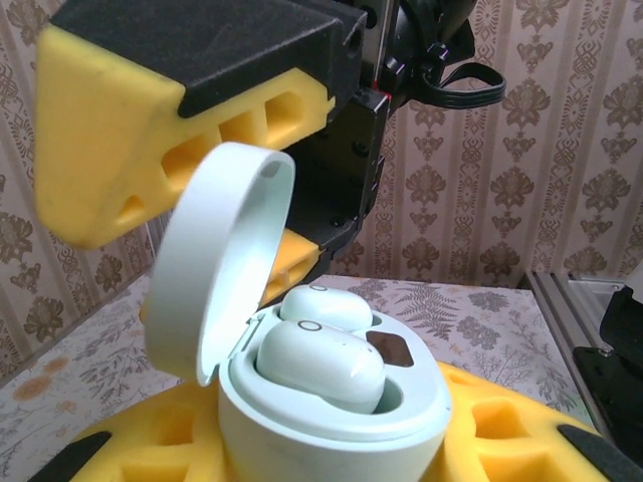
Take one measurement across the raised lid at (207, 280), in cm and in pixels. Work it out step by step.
Actual span ≈ 3.6 cm
Opposite edges: (172, 373), (257, 148)
Span in the image = √((257 − 172)² + (373 − 148)²) = 241 px
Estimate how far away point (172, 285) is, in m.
0.049
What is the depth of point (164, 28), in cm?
7.2
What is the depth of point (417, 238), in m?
0.723
